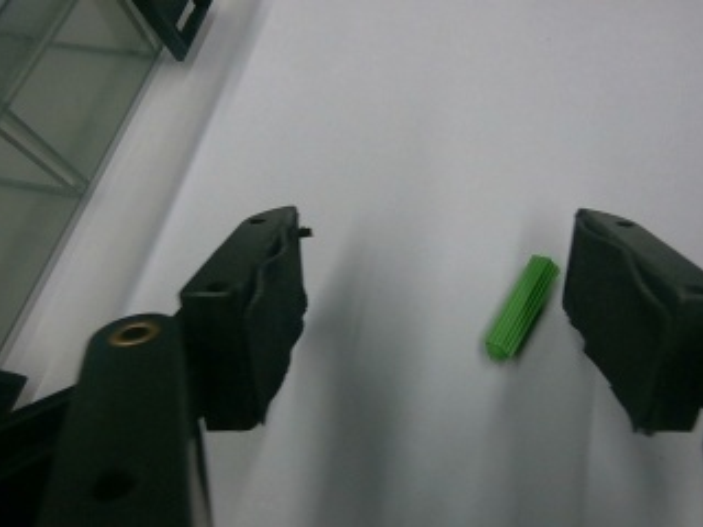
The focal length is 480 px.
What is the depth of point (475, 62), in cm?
13.8
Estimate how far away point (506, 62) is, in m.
0.14
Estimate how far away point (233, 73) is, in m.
0.14
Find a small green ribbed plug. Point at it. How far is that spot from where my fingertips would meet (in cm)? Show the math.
Where the fingertips would meet: at (446, 271), depth ≈ 11.2 cm
Small green ribbed plug: at (521, 308), depth ≈ 10.7 cm
Ahead = object depth − fingertip depth = 10.7 − 11.2 = -0.5 cm
Right of the fingertips ≈ 1.6 cm
Down from the fingertips ≈ 0.8 cm
Total distance = √(ahead² + right² + down²) = √((-0.5)² + 1.6² + 0.8²) = 1.9 cm
